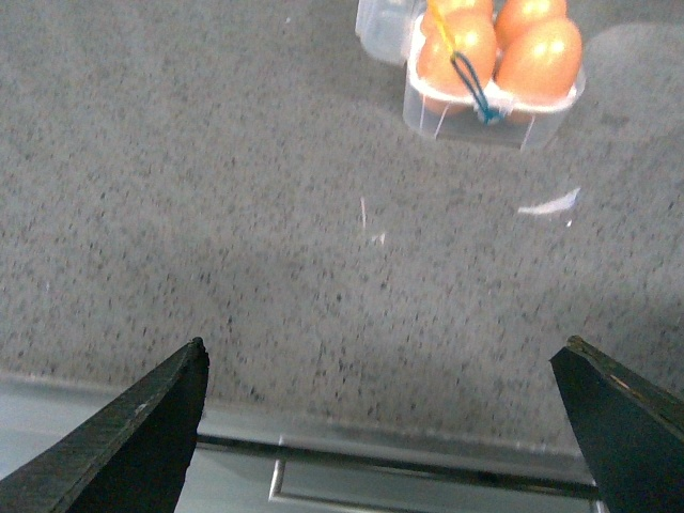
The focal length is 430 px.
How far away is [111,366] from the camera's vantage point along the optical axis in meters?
0.18

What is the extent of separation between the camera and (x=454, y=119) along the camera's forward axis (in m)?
0.25

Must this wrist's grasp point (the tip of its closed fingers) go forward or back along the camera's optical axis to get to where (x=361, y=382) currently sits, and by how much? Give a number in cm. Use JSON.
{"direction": "forward", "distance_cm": 7.5}

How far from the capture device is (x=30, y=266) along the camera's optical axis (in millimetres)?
204

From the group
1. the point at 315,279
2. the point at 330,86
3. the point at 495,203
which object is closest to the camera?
the point at 315,279

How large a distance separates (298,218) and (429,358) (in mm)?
96

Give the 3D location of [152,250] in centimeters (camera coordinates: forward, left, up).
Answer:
(20.9, 9.3, 0.6)

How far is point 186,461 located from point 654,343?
19.9 centimetres

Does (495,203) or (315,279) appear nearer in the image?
(315,279)

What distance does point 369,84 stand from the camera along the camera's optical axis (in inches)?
11.33

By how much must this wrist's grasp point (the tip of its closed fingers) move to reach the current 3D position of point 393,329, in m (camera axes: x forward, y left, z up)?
(0.088, -0.015, -0.008)

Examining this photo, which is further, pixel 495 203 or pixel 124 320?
pixel 495 203

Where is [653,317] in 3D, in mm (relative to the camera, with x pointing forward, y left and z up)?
(196, -145, -25)

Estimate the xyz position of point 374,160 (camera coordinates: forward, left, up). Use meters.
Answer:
(0.247, -0.019, 0.059)

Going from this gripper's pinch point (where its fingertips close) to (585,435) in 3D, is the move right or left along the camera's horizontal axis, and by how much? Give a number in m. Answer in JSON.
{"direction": "right", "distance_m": 0.044}

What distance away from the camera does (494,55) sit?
228 millimetres

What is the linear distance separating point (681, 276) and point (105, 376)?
0.27 m

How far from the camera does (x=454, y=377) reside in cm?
17.8

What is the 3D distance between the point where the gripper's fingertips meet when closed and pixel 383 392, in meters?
0.08

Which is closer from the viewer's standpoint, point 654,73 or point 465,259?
point 465,259

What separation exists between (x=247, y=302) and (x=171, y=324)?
34 mm

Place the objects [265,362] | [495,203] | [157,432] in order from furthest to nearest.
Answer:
[495,203] → [265,362] → [157,432]

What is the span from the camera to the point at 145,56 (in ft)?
0.99

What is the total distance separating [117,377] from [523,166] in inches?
9.31

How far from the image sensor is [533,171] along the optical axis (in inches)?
9.69

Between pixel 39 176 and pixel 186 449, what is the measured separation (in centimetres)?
21.7

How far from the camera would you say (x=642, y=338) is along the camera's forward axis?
7.48 inches
